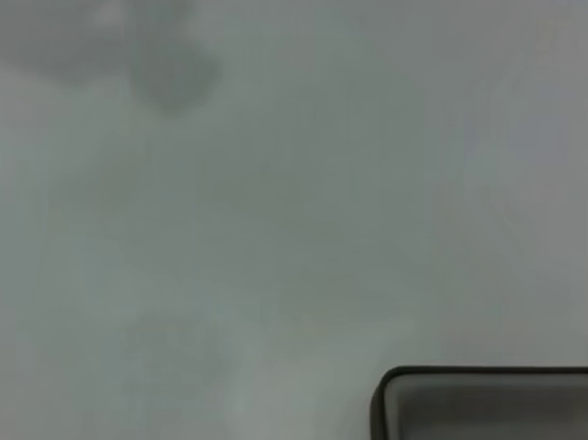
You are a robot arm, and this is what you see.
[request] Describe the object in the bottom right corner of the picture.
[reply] It is a dark grey object with a rounded corner and a black rim, possibly a tray or container.
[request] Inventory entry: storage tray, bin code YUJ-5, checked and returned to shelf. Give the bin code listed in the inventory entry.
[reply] YUJ-5
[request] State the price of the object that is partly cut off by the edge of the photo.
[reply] The photo doesn't show its price, so I can't tell.
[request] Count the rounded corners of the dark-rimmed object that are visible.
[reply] Just one.
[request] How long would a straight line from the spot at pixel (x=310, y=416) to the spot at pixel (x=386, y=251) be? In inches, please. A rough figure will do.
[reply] About 2 inches.
